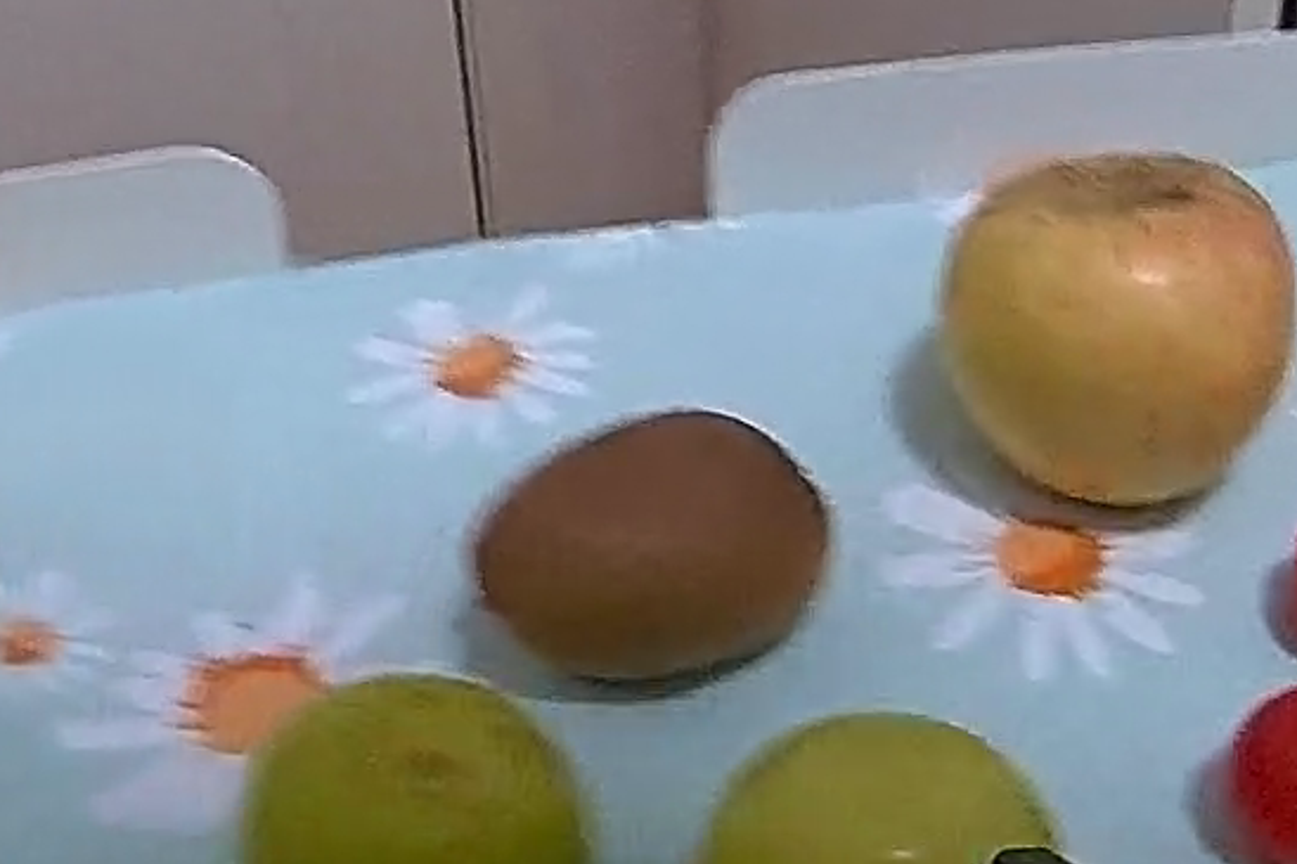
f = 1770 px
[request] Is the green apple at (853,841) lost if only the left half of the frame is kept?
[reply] yes
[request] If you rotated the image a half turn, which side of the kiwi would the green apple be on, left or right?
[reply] left
